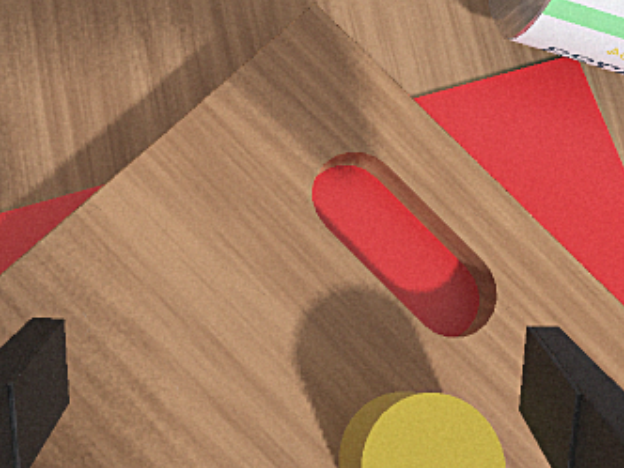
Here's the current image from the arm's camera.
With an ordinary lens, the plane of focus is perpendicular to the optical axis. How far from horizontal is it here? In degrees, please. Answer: about 15°
